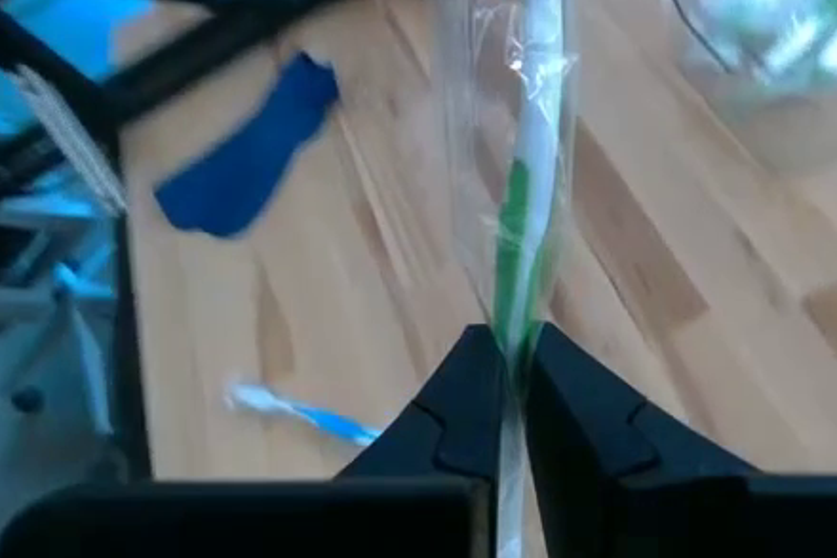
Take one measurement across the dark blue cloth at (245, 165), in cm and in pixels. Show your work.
Real size: about 19.0 cm
Opposite edges: (180, 227), (334, 82)
Size in pixels = sqrt((334 - 180)^2 + (227 - 82)^2) = 212 px
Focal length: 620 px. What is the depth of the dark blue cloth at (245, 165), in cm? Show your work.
Distance from the camera = focal length * real size / size in pixels = 620 * 19.0 / 212 = 55.6 cm
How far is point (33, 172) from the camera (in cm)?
66.6
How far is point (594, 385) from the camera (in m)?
0.078
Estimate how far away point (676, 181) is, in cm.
41.6
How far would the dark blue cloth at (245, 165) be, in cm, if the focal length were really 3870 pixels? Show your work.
Distance from the camera = focal length * real size / size in pixels = 3870 * 19.0 / 212 = 346.8 cm
